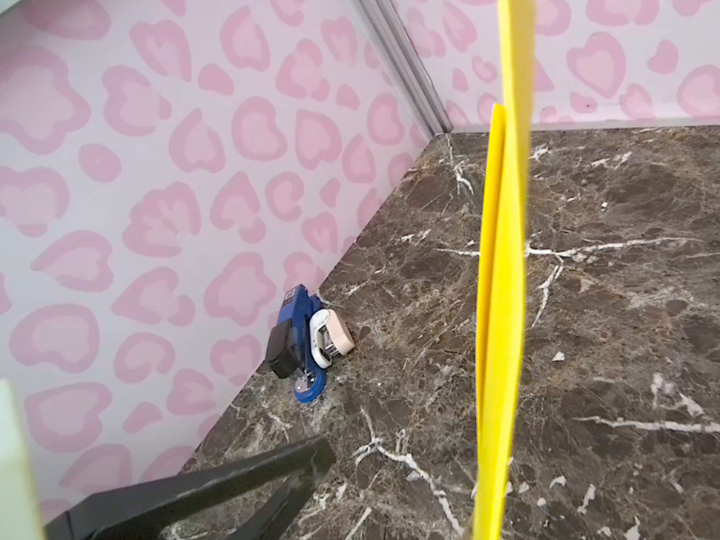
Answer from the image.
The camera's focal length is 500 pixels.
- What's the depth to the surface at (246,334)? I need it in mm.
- 693 millimetres
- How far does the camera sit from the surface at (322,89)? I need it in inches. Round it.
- 27 inches
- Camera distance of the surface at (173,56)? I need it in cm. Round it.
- 60 centimetres
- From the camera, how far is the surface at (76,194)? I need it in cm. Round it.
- 58 centimetres
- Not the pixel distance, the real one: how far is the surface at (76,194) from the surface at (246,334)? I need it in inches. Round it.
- 9 inches
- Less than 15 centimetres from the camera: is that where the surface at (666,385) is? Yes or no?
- no
